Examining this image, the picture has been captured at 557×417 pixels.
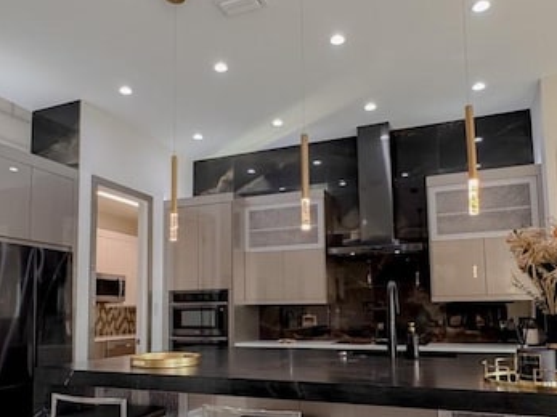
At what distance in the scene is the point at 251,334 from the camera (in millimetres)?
5172

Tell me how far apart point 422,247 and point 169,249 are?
265 centimetres

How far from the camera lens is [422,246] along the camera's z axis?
4.70 m

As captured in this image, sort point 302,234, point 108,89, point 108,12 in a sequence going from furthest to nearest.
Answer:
1. point 302,234
2. point 108,89
3. point 108,12

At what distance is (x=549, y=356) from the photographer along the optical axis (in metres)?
1.74

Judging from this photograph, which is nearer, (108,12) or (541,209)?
(108,12)

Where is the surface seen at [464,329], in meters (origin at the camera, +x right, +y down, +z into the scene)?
(1.76, 1.17, 4.66)

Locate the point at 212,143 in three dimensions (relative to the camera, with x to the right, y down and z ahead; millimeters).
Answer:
(-749, -697, 5547)

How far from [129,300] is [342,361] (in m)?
3.55

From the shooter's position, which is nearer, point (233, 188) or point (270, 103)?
point (270, 103)

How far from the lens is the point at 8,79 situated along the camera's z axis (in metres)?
3.95

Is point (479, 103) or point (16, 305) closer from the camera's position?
point (16, 305)

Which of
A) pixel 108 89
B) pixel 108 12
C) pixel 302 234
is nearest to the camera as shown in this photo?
pixel 108 12

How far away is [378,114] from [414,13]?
1.60m

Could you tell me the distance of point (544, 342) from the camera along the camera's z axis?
1874 millimetres

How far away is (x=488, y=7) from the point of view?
328cm

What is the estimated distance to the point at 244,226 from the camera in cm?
523

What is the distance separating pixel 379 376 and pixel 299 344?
291 cm

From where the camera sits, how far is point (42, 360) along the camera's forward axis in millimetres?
3594

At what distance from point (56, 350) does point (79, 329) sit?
1.31 feet

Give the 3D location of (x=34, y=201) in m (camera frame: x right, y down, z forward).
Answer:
(-1.94, -0.04, 3.81)

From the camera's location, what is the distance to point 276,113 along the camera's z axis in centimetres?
480

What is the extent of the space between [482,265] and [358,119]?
5.94 ft
